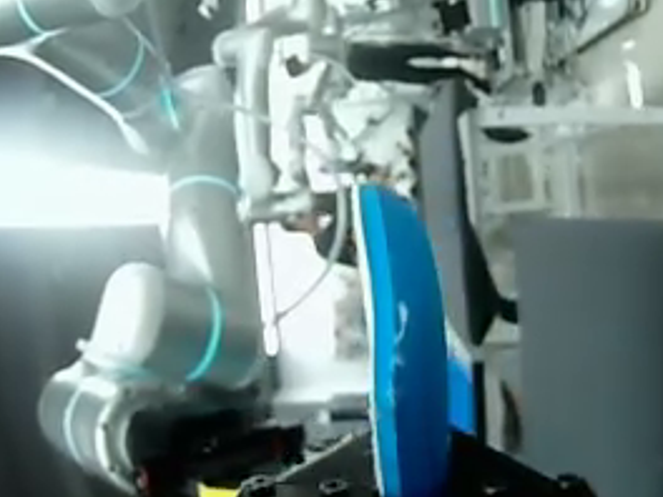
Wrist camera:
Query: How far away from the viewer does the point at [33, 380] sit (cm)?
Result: 290.0 cm
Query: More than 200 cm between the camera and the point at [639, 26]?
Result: no
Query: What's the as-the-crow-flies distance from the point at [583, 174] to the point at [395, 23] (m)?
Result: 2.095 m
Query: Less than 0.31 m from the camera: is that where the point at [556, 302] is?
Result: no
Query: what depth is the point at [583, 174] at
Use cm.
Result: 203.7 cm
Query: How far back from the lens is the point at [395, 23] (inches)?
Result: 139.9 in
